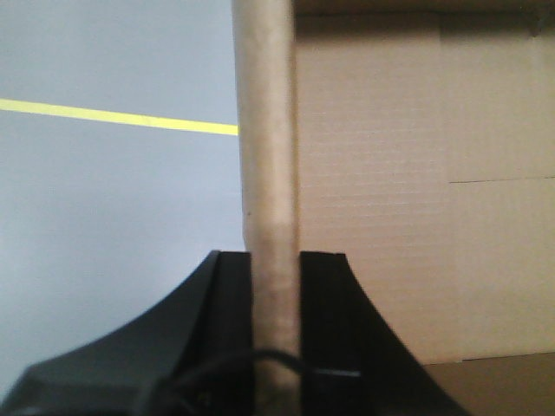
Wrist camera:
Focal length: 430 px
Input: How far is point 251,31 from me, looking through this camera (cm)? No need to be exact.
Output: About 9 centimetres
Input: how about point 411,70, is it farther than 15 centimetres from the camera
Output: Yes
Input: which is deeper point 200,400 or point 217,256
Output: Point 217,256
Input: I need to know which is nearer the camera, point 451,37 or point 282,89.
Output: Point 282,89
Input: Could you check if point 330,199 is closer to the camera than 15 centimetres?
Output: No
Input: How far does point 200,400 sit from point 251,31 (cm)? No need to be exact.
Output: About 7 centimetres
